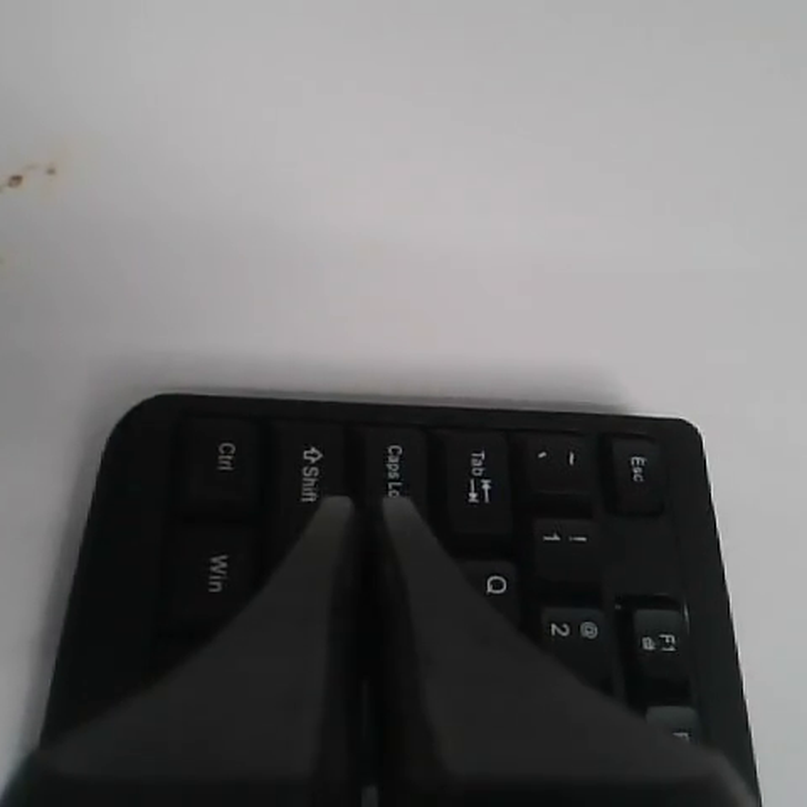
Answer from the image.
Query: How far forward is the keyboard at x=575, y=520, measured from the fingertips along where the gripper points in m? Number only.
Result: 0.060
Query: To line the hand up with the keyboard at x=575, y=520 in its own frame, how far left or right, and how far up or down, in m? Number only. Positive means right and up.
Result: [0.048, -0.022]
